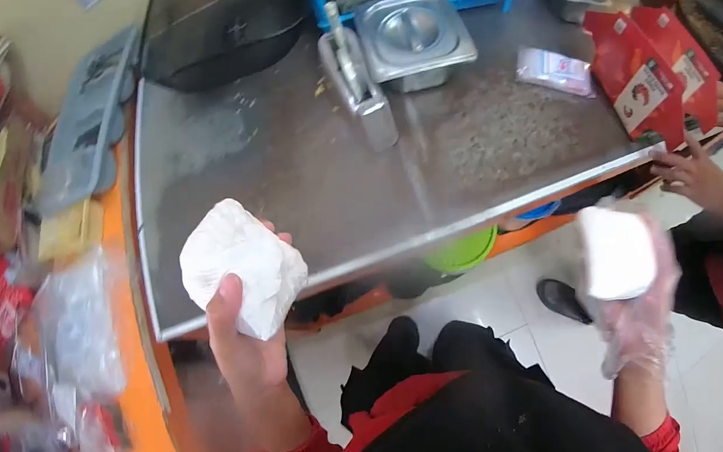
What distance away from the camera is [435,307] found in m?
1.25

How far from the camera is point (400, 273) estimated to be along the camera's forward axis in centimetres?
113.3

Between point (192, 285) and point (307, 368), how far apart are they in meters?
1.14

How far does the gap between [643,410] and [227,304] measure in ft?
1.22

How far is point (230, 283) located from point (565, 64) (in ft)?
2.15

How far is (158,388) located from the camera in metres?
0.56

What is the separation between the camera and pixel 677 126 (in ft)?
1.24

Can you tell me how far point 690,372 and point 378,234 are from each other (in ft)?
4.70

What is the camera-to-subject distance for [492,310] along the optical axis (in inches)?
47.17

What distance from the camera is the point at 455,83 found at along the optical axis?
1.941ft

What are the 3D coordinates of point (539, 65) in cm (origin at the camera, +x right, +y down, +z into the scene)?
(31.2, -29.8, 54.9)

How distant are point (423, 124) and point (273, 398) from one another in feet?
1.56

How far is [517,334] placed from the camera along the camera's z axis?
3.888 ft

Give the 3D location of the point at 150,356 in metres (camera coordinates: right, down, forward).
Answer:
(-0.416, 0.242, 0.572)

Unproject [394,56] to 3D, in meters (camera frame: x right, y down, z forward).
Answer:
(0.044, -0.263, 0.515)

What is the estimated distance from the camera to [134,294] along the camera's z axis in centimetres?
61.5

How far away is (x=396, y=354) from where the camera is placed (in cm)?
104.3
